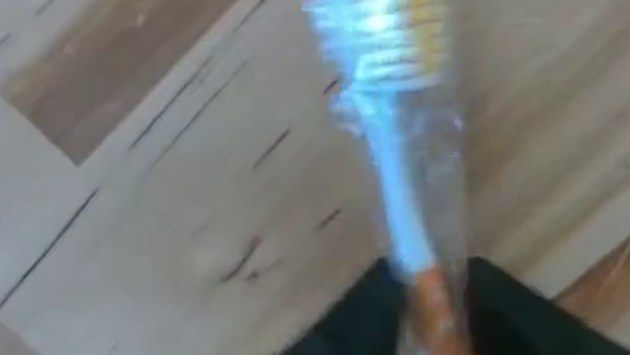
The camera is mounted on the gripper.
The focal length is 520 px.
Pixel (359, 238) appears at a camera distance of 96 mm.
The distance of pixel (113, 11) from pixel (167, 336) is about 62 mm.
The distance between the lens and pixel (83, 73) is 96 mm.
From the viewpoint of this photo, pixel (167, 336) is 107 mm away.
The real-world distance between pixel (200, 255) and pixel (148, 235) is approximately 11 mm.
